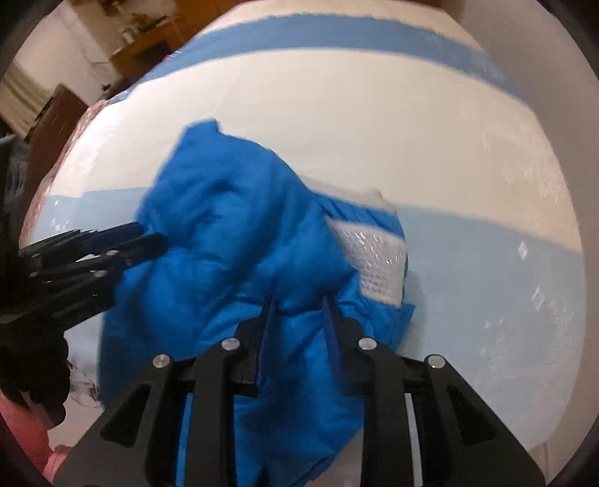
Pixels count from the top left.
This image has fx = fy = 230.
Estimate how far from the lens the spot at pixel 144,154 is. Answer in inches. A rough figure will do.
Close to 11 inches.

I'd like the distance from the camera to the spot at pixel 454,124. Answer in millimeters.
It's 227 millimeters away.

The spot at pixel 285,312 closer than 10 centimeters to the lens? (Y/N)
N

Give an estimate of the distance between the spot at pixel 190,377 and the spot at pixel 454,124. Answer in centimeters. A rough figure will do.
~37 centimeters

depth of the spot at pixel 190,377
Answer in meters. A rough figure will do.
0.06 meters, roughly.

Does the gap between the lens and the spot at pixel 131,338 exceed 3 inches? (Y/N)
Y

